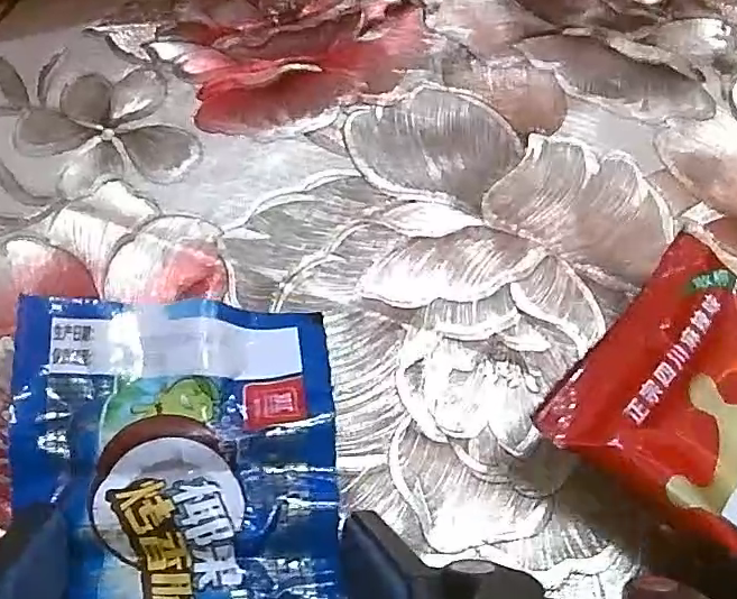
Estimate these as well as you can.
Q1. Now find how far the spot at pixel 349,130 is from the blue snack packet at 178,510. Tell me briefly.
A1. About 11.2 centimeters, straight-line.

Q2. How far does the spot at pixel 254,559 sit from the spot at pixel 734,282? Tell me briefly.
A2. Around 11.7 centimeters, point to point.

